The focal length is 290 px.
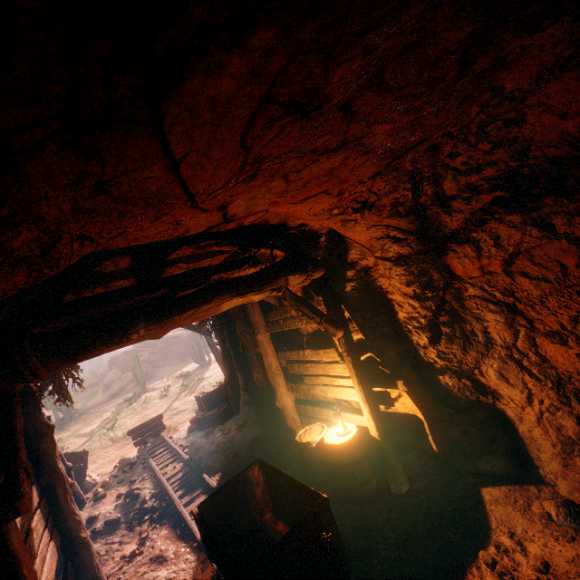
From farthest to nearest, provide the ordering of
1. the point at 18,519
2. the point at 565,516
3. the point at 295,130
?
the point at 565,516 → the point at 18,519 → the point at 295,130

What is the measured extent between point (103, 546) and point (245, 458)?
308 centimetres

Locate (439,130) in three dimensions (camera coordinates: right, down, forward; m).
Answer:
(1.29, -1.38, 2.50)

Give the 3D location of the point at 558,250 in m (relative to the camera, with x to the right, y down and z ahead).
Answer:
(2.51, -0.37, 2.71)

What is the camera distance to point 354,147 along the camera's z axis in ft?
7.31

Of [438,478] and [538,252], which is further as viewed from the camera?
[438,478]

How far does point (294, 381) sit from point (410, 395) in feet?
10.9

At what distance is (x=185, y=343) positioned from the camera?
36906 mm

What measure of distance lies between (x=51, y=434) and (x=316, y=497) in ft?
13.7

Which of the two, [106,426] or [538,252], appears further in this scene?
[106,426]

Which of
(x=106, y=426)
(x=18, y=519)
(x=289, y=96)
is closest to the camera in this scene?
(x=289, y=96)

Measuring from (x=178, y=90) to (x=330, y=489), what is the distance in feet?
18.8

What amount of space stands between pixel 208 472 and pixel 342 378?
437cm

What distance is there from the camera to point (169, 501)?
6410mm

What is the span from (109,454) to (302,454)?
11.4 meters

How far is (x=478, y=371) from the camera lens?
379cm

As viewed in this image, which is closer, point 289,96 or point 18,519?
point 289,96

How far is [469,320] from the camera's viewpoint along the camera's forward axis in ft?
11.9

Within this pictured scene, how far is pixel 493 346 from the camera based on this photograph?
140 inches

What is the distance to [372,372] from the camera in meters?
4.70

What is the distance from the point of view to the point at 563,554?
3.07 m

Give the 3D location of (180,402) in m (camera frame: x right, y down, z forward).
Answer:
(-6.20, 6.41, 16.47)

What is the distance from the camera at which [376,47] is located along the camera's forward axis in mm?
1337
